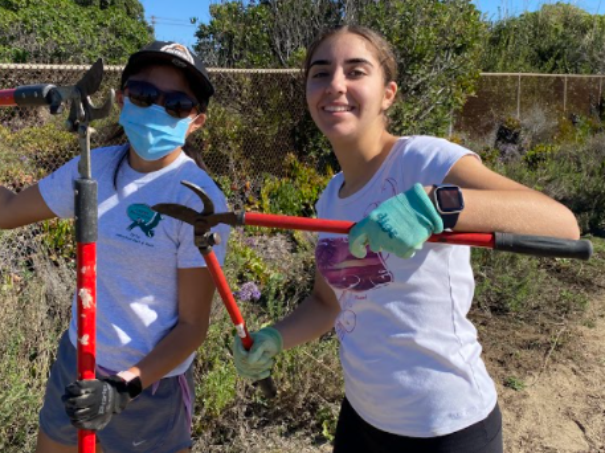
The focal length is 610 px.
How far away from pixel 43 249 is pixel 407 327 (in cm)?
366

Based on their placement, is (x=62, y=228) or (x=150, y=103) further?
(x=62, y=228)

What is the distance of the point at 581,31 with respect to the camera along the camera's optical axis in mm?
16034

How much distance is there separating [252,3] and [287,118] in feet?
9.61

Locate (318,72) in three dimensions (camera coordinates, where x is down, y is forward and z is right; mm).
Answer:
(-412, 1663, 41)

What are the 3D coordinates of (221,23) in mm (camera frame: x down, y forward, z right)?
(-2946, 8973, -1180)

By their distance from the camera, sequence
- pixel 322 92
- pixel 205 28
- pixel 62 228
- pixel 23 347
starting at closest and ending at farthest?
pixel 322 92
pixel 23 347
pixel 62 228
pixel 205 28

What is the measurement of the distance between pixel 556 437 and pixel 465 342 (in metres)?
2.50

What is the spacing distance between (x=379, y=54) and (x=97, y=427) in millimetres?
1198

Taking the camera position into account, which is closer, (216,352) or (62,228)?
(216,352)

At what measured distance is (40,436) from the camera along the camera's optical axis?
5.85 ft

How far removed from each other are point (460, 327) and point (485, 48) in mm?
12852

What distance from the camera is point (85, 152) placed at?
4.68ft

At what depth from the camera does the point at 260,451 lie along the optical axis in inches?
128

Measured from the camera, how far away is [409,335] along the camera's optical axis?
146 centimetres

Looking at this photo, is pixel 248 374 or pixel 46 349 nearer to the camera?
pixel 248 374

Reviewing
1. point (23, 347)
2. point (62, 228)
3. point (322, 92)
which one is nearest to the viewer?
point (322, 92)

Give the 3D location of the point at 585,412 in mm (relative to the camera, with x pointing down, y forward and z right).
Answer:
(1144, 3834, 1735)

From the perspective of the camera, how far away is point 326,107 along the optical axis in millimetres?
1605

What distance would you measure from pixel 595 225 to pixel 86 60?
328 inches

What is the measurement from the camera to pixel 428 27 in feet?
26.3

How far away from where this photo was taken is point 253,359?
178cm

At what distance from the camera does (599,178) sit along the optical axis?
8567 millimetres
